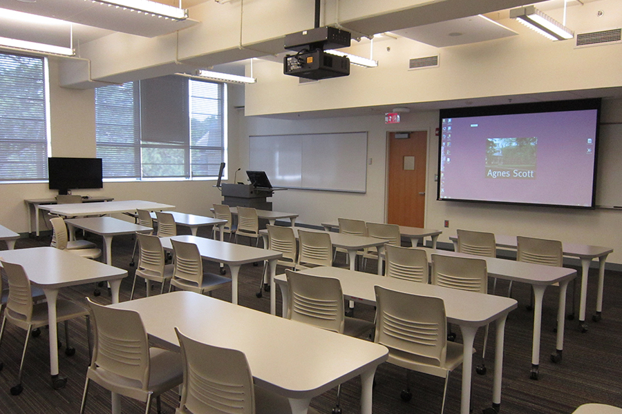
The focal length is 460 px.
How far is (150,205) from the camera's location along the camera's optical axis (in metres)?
7.50

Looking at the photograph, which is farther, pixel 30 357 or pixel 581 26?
pixel 581 26

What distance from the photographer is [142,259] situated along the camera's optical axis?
4613mm

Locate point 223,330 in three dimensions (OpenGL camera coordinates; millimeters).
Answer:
(-430, -606, -2252)

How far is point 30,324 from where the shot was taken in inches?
124

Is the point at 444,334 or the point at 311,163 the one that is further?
the point at 311,163

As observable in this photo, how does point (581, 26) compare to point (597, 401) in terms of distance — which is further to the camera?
point (581, 26)

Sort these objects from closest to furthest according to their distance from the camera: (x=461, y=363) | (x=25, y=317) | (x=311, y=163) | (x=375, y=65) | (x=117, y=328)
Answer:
(x=117, y=328)
(x=461, y=363)
(x=25, y=317)
(x=375, y=65)
(x=311, y=163)

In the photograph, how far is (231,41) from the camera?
18.5 ft

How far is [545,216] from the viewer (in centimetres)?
737

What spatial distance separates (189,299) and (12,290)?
151cm

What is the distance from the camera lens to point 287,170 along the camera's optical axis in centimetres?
1125

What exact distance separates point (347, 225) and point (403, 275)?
2.03 meters

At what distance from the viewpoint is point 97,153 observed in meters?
9.98

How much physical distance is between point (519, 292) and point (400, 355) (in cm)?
378

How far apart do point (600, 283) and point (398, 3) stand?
3.55m

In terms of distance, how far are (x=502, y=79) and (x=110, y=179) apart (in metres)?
8.17

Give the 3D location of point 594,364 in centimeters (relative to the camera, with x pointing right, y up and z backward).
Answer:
(234, -130, -378)

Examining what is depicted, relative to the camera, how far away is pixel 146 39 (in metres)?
7.00

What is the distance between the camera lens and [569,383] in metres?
3.43

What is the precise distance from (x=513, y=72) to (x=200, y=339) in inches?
230

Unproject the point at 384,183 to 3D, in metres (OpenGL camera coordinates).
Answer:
(1.51, 0.47, -9.38)

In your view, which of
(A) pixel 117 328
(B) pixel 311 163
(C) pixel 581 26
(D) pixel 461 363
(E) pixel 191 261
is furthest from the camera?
(B) pixel 311 163
